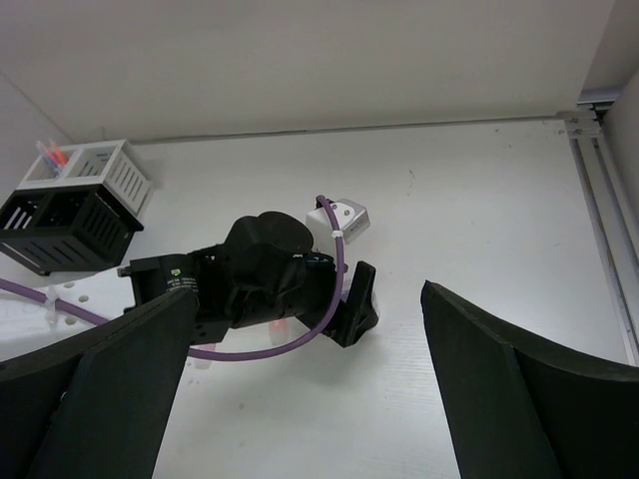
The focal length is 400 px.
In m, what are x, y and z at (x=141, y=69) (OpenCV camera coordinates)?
(-0.361, -0.347, 0.784)

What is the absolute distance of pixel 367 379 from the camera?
50.8 centimetres

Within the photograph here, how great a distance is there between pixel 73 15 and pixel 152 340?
0.847m

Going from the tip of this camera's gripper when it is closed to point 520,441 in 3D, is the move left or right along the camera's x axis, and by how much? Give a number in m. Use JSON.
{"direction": "right", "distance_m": 0.044}

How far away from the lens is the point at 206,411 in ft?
1.734

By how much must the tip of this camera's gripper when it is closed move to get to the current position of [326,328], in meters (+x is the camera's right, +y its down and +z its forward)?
(0.012, 0.079, 0.299)

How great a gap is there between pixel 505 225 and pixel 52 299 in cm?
57.3

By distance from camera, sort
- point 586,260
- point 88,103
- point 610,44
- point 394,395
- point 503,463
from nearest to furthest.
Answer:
1. point 503,463
2. point 394,395
3. point 586,260
4. point 610,44
5. point 88,103

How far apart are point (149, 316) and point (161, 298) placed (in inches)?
0.66

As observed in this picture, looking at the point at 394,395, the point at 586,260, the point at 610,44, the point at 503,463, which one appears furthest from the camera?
the point at 610,44

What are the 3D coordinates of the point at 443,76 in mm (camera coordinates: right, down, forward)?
(214, -290, 686)

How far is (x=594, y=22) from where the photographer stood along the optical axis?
576 mm

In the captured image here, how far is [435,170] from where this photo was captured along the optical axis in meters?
0.686

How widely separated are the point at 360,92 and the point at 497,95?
245 mm

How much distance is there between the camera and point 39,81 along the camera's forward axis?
85.9 cm

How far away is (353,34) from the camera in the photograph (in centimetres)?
65.1

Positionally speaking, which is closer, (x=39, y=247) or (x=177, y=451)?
(x=177, y=451)

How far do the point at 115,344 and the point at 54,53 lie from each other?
946 mm

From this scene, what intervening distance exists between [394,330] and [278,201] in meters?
0.324

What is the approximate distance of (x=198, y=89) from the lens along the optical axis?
0.802 meters

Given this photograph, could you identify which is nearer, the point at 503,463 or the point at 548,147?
the point at 503,463

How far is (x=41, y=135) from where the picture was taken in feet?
3.079

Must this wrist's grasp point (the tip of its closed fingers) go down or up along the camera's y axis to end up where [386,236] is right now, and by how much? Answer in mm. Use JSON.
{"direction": "up", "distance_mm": 29}

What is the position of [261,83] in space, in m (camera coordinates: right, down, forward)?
(-0.117, -0.309, 0.764)

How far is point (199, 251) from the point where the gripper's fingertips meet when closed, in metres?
0.249

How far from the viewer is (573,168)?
2.062 feet

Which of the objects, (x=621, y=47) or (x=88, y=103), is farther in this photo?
(x=88, y=103)
